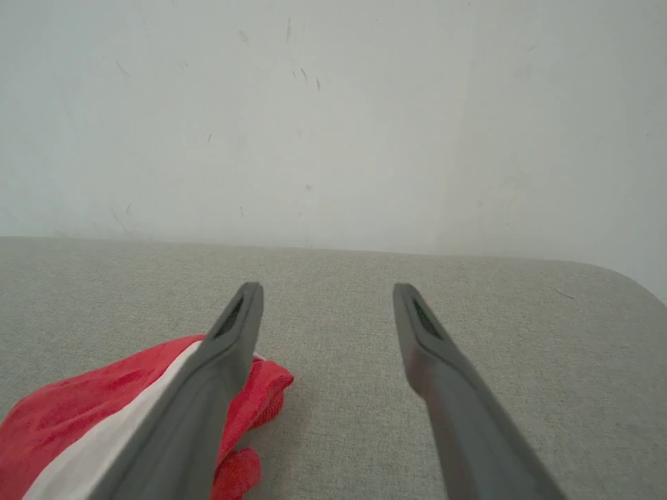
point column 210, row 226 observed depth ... 25.0 in
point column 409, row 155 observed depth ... 20.0 in
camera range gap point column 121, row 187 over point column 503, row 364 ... 14.0 in
